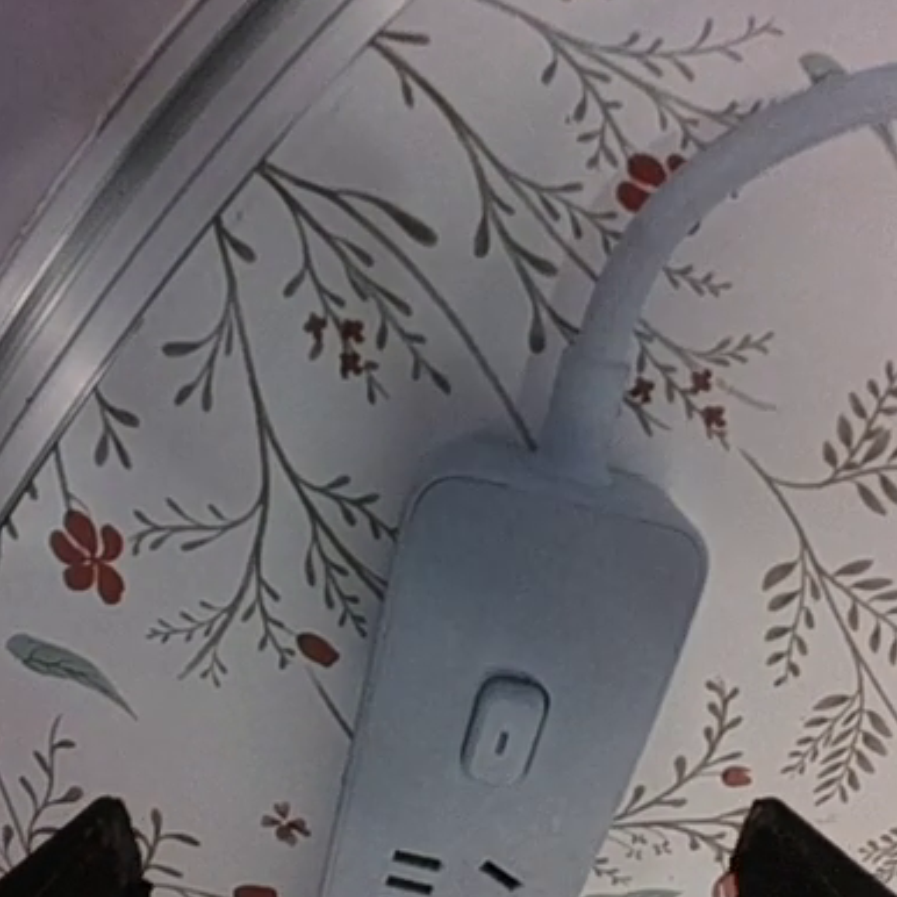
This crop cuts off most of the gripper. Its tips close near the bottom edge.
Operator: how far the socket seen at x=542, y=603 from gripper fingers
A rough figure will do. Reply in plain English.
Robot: Straight-line range from the fingertips to the socket seen at x=542, y=603: 0.04m.
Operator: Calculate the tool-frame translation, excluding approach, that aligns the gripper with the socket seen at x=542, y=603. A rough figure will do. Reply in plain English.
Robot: The sideways and vertical offset from the gripper's axis to the socket seen at x=542, y=603 is 0.01m right and 0.02m up.
